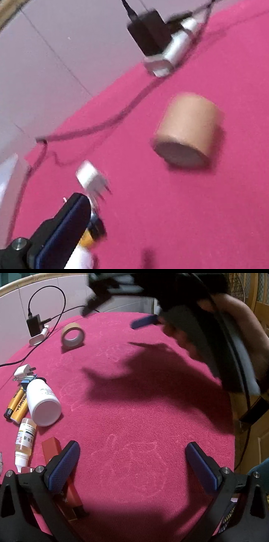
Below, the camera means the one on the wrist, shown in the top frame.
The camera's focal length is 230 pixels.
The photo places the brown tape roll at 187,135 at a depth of 17 centimetres.
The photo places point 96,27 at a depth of 40 centimetres.
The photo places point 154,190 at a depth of 22 centimetres.
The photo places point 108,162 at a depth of 29 centimetres.
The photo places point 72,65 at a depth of 44 centimetres.
